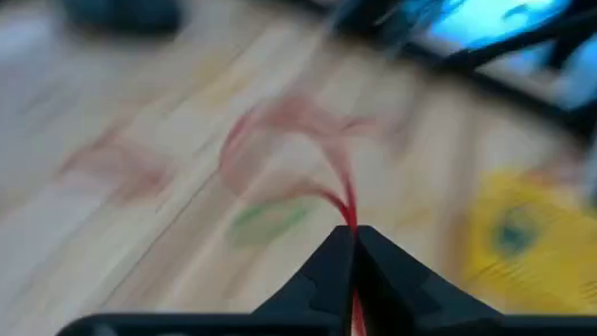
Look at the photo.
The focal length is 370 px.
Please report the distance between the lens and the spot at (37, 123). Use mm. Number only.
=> 344
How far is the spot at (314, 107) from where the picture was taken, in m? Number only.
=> 0.450
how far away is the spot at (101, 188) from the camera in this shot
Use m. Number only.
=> 0.314
